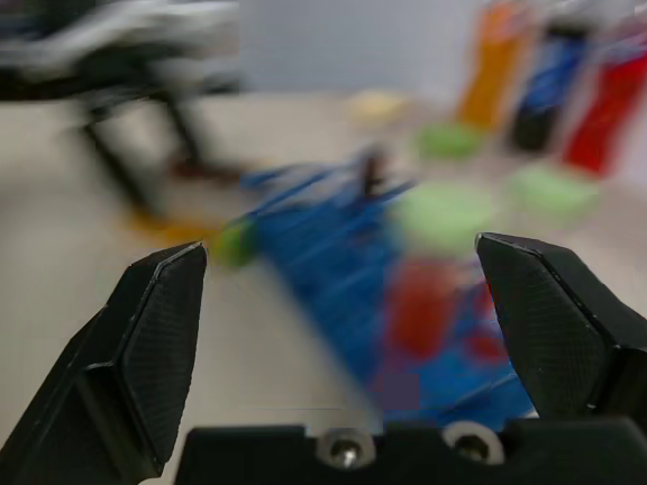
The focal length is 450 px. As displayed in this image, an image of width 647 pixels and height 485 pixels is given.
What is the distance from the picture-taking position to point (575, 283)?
7.3 centimetres

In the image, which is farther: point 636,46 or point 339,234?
point 636,46

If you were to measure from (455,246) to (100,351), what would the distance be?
136 mm

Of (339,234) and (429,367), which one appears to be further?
(339,234)

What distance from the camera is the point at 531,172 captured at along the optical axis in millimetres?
212

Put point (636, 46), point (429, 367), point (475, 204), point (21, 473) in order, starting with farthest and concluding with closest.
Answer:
1. point (636, 46)
2. point (429, 367)
3. point (475, 204)
4. point (21, 473)

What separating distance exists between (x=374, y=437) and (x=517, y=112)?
0.656 m

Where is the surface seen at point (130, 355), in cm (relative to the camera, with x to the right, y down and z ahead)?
(-2.7, 1.6, 6.2)

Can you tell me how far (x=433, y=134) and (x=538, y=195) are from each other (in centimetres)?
7.8

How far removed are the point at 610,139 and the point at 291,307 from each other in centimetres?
47.3

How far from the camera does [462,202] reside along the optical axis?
0.553 feet

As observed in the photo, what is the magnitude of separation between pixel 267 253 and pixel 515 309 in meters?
0.235

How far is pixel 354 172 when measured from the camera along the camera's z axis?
0.328 metres

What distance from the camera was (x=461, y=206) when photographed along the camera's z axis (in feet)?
0.544

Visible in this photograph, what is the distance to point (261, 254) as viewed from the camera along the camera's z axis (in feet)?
1.052

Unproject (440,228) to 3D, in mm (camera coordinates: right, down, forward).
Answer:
(44, -5, 167)

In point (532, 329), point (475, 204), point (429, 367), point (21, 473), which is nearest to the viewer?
point (21, 473)

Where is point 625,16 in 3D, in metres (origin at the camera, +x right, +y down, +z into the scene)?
(0.333, -0.250, 0.502)

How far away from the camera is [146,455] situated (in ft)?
0.219

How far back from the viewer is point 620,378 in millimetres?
63

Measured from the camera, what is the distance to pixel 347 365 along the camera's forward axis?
9.54 inches

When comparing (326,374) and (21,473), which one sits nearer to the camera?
(21,473)
